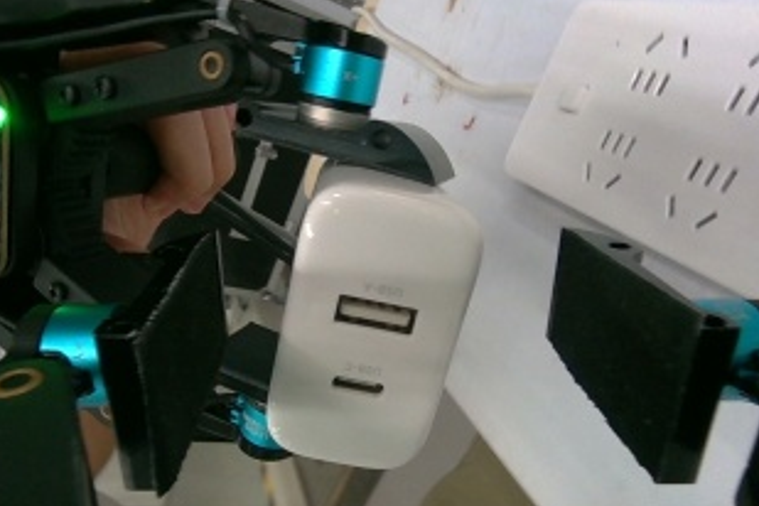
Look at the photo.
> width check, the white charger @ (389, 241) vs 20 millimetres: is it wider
Yes
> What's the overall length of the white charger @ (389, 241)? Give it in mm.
Roughly 63 millimetres
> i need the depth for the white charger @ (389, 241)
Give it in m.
Roughly 0.108 metres
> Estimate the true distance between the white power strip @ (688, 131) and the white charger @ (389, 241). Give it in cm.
Roughly 14.8 centimetres
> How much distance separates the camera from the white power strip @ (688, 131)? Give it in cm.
Roughly 18.9 centimetres
